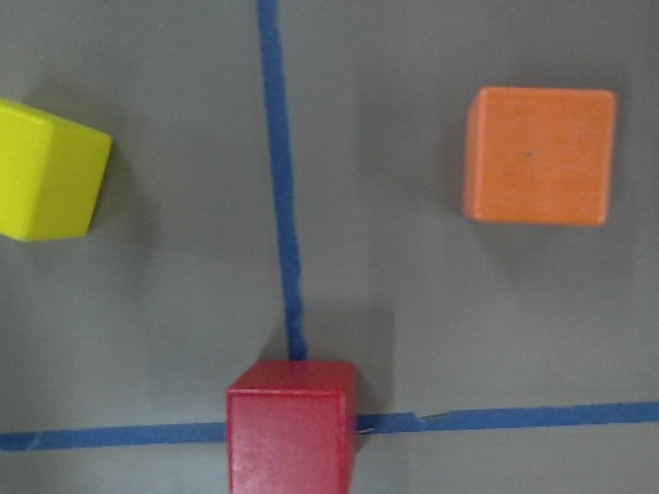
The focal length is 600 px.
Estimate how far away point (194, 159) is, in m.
0.278
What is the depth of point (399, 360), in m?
0.287
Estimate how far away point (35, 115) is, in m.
0.235
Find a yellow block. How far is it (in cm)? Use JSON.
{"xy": [29, 164], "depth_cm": 23.4}
